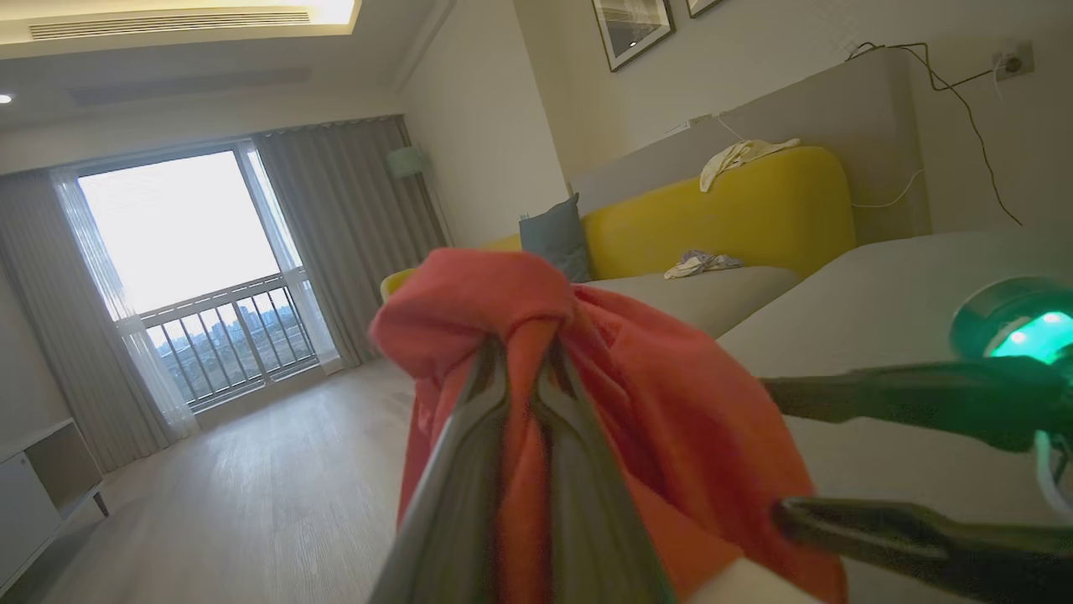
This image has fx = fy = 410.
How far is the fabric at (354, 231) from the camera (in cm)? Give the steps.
Physical size ~ 119.2 cm
Endpoints: (299, 253), (429, 202)
Size in the image = sqrt((429 - 299)**2 + (253 - 202)**2) = 140 px
Depth = focal length * physical size / size in the image = 410 * 119.2 / 140 = 349.1 cm
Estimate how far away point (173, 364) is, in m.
2.899
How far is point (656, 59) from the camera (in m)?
2.063
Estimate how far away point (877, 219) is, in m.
1.239
